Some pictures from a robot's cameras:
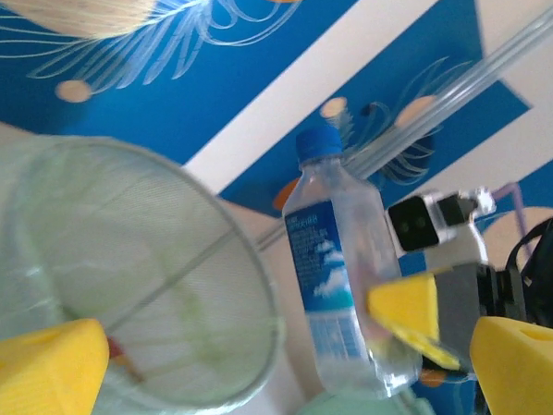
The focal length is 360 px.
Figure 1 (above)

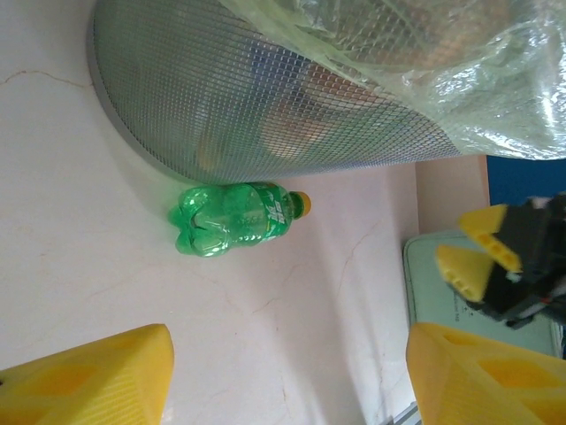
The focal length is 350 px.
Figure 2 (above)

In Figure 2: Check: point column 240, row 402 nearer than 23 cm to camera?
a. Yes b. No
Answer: b
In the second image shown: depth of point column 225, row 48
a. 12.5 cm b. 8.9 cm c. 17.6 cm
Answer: c
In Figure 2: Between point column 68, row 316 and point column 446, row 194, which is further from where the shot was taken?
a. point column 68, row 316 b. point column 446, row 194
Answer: b
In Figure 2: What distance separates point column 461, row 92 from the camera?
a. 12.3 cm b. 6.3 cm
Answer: a
